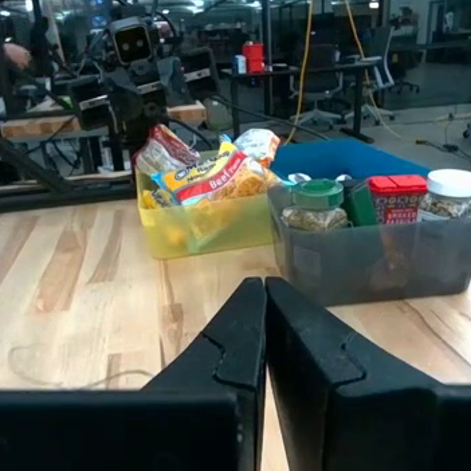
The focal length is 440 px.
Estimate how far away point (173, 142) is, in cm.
62.0
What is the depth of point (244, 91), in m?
4.181
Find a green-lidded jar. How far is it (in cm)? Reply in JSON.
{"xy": [314, 214], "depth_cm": 38.0}
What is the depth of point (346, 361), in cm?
6.4
